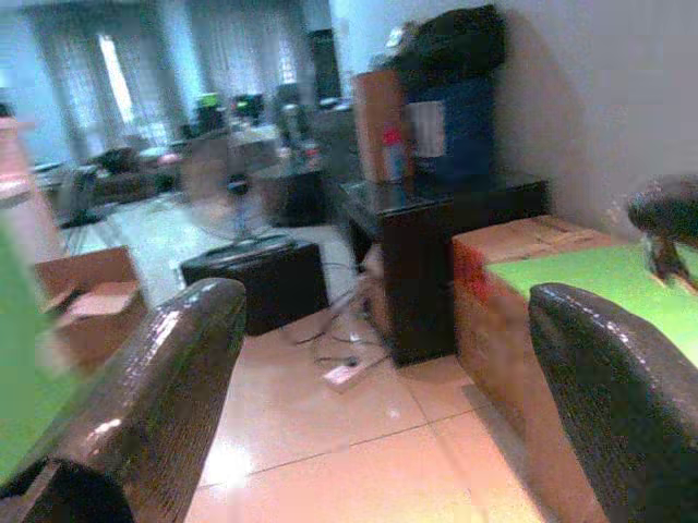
Input: Please verify whether the lens is less than 100 millimeters from the surface at [572, 387]. Return a boolean.
Output: True
Input: Say the depth of the surface at [515, 484]. Give it in millimetres.
Output: Maybe 966 millimeters.
Input: Distance to the surface at [545, 272] exceeds distance to the surface at [587, 350] by how much (millimetres)?
Output: It's 801 millimeters deeper.
Input: Estimate the distance between the camera and the surface at [650, 363]. Give it in millimetres.
Output: 67 millimeters from the camera.
Input: How far does the surface at [594, 243] lie from the point of view of this shot (millimetres)?
Output: Depth: 1067 millimeters.
Input: Camera-to-surface at [179, 484] range (millimetres)?
Output: Estimated at 70 millimeters.
